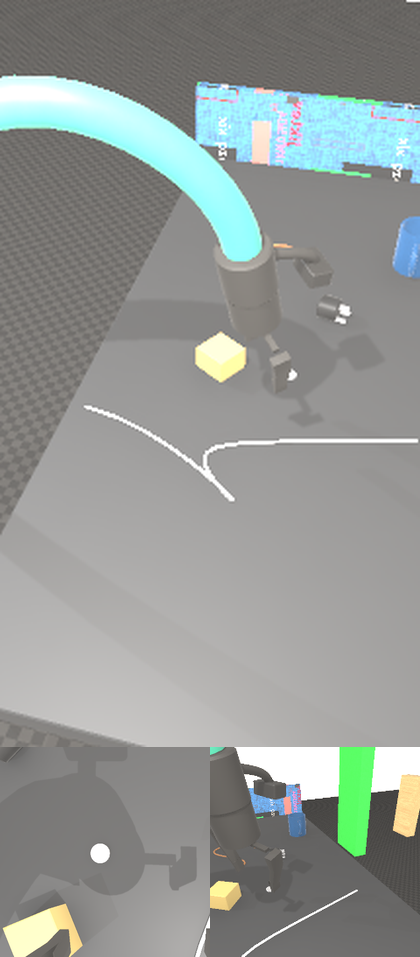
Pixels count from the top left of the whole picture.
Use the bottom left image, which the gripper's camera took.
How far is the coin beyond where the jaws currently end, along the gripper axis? 10.8 centimeters
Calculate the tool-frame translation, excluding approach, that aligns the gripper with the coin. 4.1 centimeters to the left, then 4.4 centimeters up
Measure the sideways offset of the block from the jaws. 9.3 centimeters to the left
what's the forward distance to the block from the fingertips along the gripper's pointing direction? 5.9 centimeters
